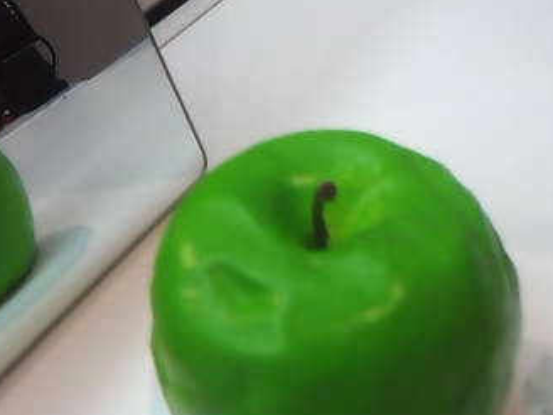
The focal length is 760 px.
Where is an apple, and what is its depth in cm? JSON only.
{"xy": [334, 319], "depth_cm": 13.4}
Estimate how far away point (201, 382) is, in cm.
13.8
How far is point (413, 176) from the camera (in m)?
0.161
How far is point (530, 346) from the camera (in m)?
0.207
